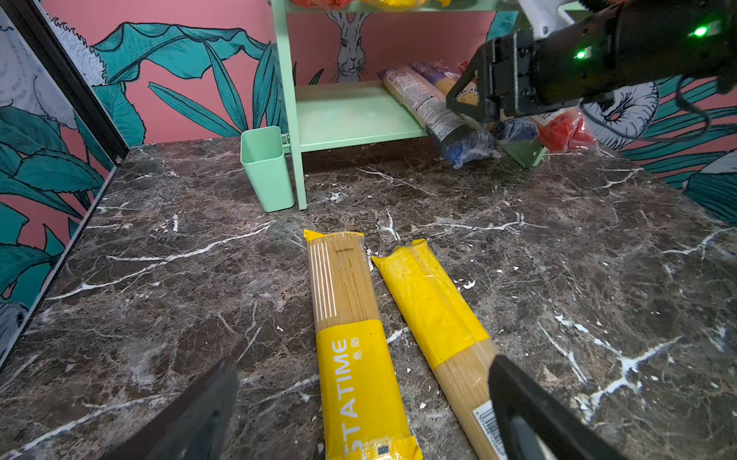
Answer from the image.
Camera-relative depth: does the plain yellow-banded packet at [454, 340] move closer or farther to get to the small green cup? Farther.
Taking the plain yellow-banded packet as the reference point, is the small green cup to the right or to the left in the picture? Left.
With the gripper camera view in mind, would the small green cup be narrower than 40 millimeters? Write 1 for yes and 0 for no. 0
